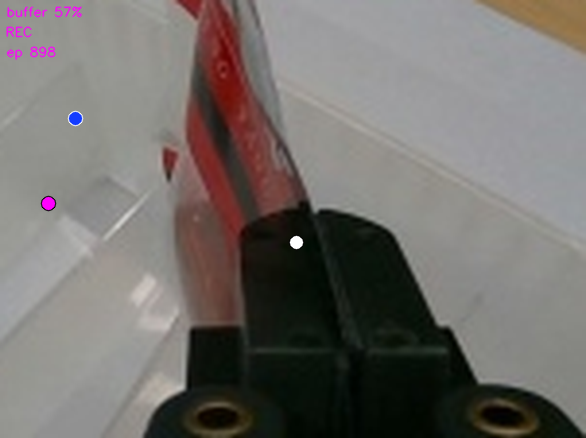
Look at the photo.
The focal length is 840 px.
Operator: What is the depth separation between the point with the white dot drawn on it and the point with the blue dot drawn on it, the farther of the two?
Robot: 7.7 in
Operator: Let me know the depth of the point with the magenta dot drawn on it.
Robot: 12.5 in
